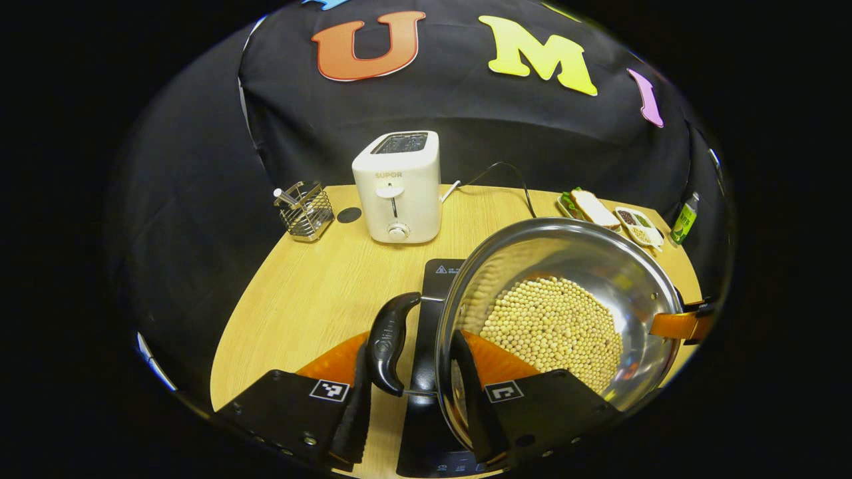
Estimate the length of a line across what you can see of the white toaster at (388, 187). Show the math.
Actual size ≈ 12.1 cm
Edge pixels: (357, 189), (439, 186)
Apparent size = √((439 − 357)² + (189 − 186)²) = 82 px
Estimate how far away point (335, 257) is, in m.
0.35
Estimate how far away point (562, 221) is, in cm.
19.1
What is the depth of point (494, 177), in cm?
57.6
